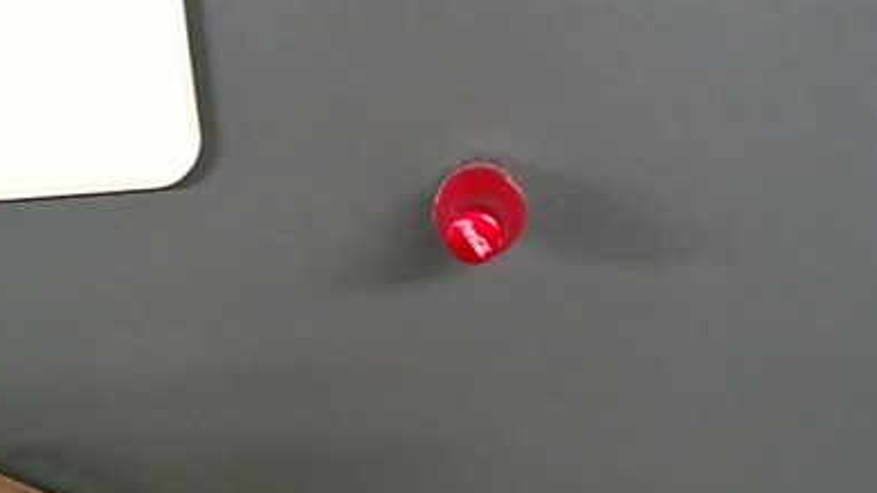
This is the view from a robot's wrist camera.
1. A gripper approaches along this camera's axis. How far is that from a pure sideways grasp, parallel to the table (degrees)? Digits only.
80
